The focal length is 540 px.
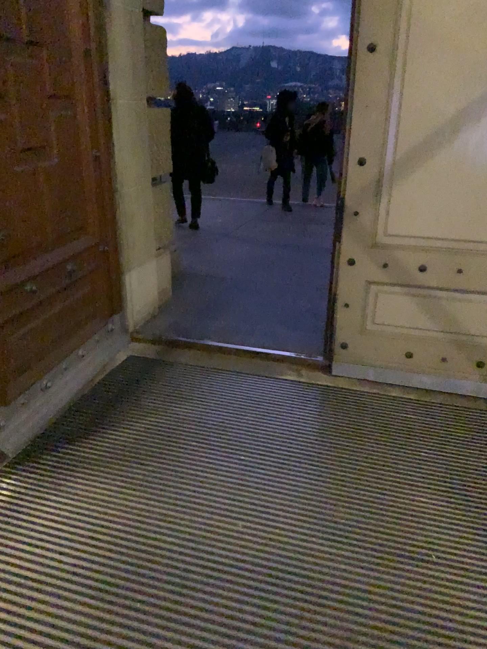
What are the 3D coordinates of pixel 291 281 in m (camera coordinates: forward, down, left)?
(4.77, -0.32, -0.43)

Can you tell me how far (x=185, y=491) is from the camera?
7.36 ft

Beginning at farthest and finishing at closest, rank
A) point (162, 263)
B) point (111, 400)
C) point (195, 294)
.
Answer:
point (195, 294), point (162, 263), point (111, 400)

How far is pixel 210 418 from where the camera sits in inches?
109

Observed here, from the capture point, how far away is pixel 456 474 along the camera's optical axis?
2.36 metres

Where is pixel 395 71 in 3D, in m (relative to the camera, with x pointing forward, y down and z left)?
(2.61, -1.19, -0.74)

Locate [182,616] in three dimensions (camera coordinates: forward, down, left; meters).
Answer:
(1.70, 0.94, 0.19)

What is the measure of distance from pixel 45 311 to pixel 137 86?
5.41ft

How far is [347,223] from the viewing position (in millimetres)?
2934

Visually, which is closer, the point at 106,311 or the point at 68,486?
the point at 68,486

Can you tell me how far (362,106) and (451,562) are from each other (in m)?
2.08

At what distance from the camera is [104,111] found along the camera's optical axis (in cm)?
303

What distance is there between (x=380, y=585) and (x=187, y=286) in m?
3.15

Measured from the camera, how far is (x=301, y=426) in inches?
107

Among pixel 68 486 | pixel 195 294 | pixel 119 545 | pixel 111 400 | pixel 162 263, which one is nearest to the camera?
pixel 119 545

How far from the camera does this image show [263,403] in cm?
291

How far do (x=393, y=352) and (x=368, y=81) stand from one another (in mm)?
1458

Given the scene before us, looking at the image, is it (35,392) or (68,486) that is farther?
(35,392)

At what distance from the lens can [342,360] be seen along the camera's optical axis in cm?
323

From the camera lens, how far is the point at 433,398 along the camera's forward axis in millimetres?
2984

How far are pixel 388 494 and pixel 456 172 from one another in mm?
1583

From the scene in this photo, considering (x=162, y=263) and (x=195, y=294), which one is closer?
(x=162, y=263)

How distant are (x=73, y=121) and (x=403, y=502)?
2.38 m
